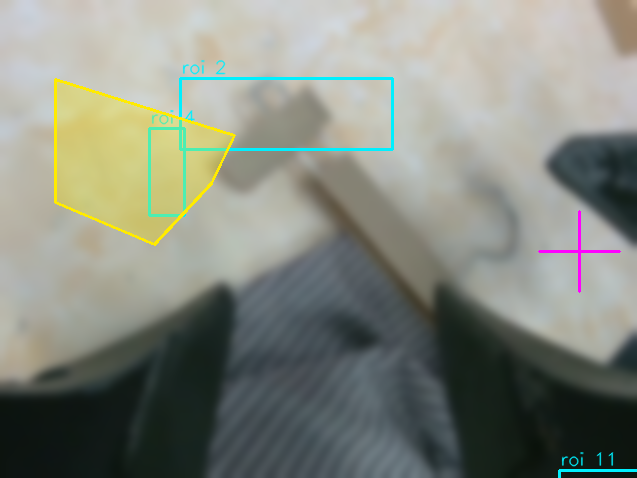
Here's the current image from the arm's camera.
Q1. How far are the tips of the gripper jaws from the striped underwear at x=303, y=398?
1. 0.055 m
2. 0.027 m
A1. 1

